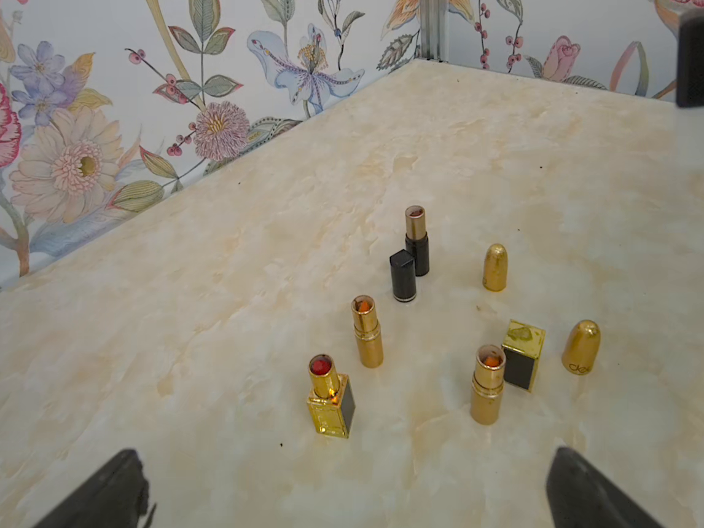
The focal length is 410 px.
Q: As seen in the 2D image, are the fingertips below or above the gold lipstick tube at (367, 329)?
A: Below.
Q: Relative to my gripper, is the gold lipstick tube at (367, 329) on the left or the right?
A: Right.
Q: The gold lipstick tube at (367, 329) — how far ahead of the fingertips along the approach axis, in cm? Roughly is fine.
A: About 17 cm.
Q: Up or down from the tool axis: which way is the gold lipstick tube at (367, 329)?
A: Down.
